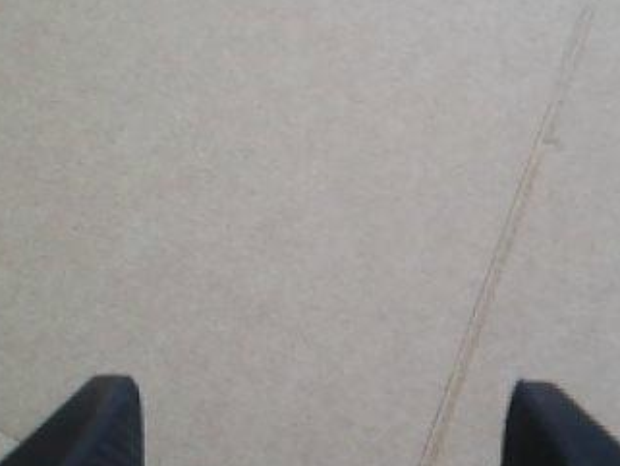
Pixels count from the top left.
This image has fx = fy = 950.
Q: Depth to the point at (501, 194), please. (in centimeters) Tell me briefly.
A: Approximately 28.8 cm.
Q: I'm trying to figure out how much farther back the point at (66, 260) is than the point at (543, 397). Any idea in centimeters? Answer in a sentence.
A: The point at (66, 260) is farther by 16.5 cm.
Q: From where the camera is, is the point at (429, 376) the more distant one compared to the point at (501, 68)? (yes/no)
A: No.
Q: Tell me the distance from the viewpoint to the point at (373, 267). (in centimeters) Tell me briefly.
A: Looks like 27.7 cm.
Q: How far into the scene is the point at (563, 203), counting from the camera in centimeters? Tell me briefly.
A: Maybe 28.7 cm.
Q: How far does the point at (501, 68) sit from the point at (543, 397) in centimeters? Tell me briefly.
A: 21.4 cm
